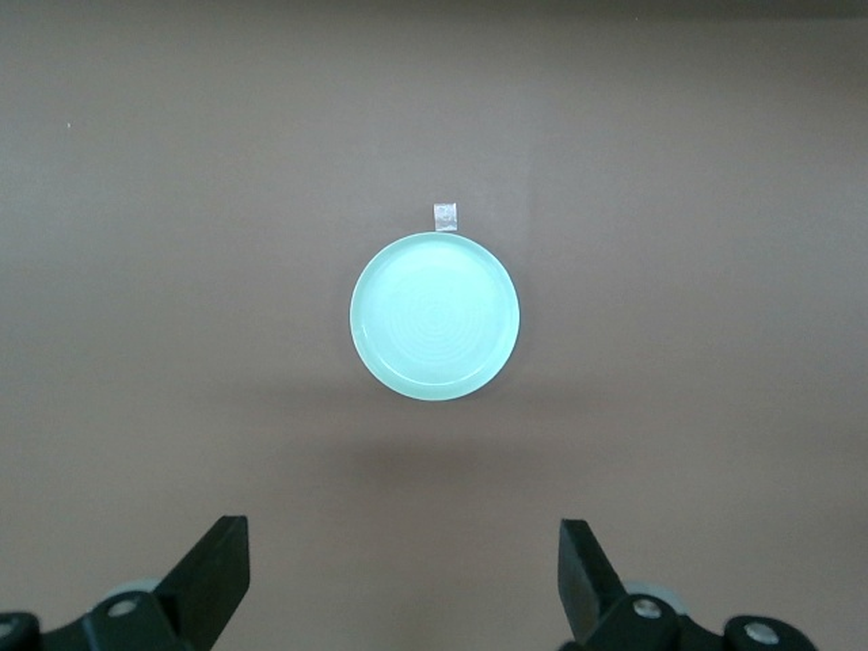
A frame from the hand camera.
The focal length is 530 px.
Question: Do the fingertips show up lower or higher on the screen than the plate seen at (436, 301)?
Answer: lower

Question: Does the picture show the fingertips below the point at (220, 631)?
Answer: no

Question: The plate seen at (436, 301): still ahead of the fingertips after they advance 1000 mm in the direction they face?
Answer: no

